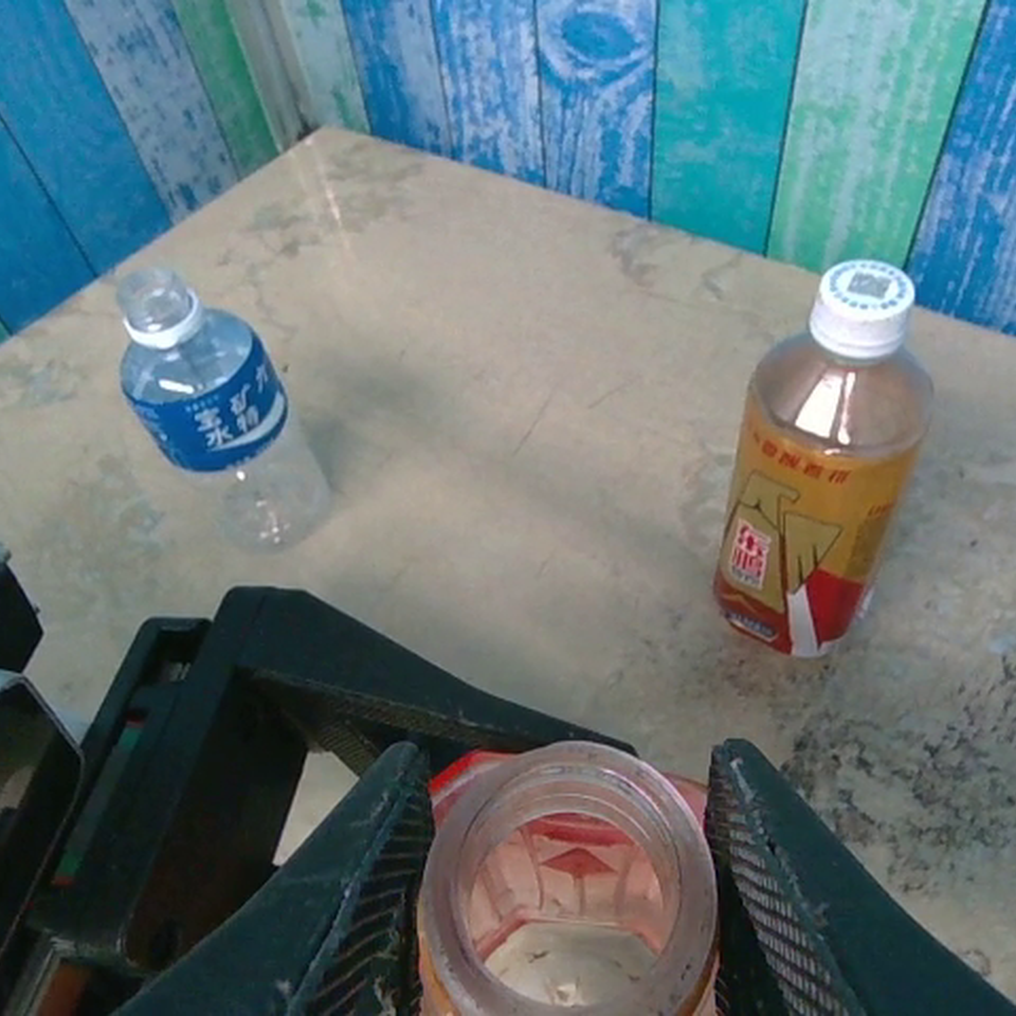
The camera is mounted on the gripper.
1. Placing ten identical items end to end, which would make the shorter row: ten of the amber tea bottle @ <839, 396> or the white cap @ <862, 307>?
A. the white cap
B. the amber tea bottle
A
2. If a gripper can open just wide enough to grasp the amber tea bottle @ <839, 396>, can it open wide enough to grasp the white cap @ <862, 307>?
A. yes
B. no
A
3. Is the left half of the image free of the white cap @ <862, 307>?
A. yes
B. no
A
